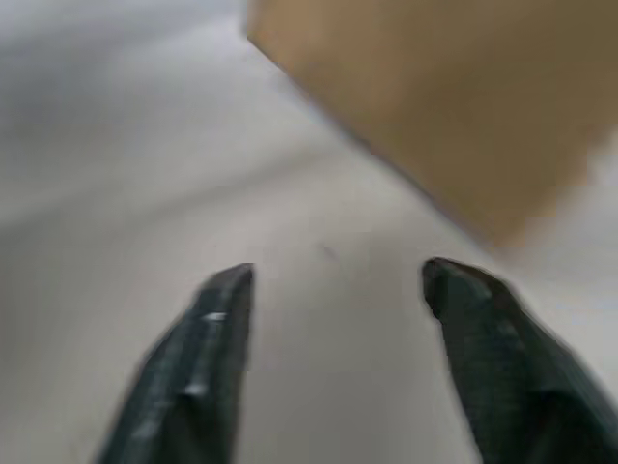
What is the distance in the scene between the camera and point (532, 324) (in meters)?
0.068

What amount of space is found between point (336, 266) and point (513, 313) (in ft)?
0.305

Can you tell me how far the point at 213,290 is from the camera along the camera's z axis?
77mm

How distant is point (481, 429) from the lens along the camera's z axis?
0.072 m

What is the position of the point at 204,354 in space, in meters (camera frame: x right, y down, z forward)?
(-0.017, 0.020, 0.064)

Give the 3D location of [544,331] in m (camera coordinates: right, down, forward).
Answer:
(0.043, 0.017, 0.068)

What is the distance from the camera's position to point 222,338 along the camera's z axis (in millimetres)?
69

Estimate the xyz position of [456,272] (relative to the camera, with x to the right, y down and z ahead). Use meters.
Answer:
(0.035, 0.009, 0.087)

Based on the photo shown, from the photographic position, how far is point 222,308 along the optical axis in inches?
2.85

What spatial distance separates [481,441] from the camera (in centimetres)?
7.2

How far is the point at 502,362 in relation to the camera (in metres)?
0.066

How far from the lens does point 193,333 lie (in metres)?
0.067

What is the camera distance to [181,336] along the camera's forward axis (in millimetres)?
67

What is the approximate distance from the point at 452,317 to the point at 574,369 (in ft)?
0.089
